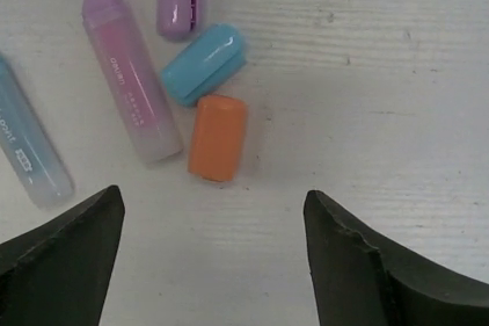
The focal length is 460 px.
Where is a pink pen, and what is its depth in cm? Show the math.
Position in the image: (111, 28)
Endpoints: (102, 71), (147, 52)
Size in the image = √((147 - 102)² + (71 - 52)²) = 49 px
Real size ≈ 2.4 cm
Distance from the camera = focal length × real size / size in the image = 460 × 2.4 / 49 = 22.5 cm
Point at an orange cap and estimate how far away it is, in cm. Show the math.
Position in the image: (223, 115)
Endpoints: (211, 180), (225, 97)
Size in the image = √((225 - 211)² + (180 - 97)²) = 84 px
Real size ≈ 4.1 cm
Distance from the camera = focal length × real size / size in the image = 460 × 4.1 / 84 = 22.5 cm
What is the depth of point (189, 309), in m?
0.254
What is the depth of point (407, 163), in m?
0.224
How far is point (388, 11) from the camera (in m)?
0.213
